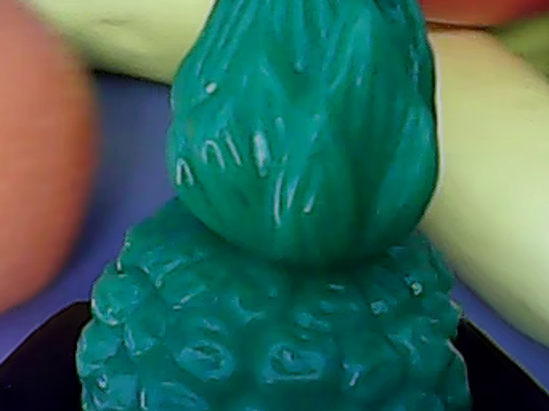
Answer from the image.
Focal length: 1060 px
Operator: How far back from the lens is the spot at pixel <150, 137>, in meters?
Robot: 0.203 m
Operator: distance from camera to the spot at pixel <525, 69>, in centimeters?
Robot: 17.3 cm
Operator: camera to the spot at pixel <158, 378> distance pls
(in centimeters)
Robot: 8.7 cm
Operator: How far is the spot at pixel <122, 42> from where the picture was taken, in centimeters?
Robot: 21.0 cm
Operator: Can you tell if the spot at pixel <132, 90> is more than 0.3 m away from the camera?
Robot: no
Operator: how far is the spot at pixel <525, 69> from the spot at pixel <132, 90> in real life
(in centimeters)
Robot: 8.3 cm
